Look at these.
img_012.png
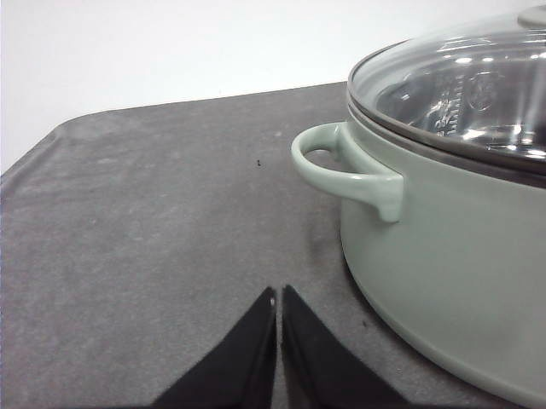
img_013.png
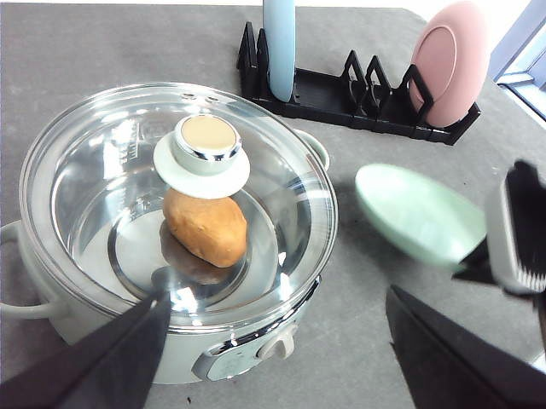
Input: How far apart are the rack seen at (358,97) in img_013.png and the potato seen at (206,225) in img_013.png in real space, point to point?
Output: 42.3 cm
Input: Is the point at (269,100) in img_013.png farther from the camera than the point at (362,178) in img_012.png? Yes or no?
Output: yes
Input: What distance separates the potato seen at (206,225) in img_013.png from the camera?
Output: 33.9 cm
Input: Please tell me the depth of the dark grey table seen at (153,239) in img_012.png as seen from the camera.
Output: 36.9 cm
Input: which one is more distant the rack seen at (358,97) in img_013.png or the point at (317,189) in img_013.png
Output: the rack seen at (358,97) in img_013.png
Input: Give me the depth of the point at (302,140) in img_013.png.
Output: 38.7 cm
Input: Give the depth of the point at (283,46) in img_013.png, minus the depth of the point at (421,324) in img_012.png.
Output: 30.5 cm
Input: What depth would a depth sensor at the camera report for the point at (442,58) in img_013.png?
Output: 63.0 cm
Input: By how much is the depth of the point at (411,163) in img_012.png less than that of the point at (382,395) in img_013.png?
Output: 23.6 cm
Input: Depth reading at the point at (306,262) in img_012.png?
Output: 31.8 cm
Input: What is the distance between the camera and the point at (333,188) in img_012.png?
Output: 18.2 cm
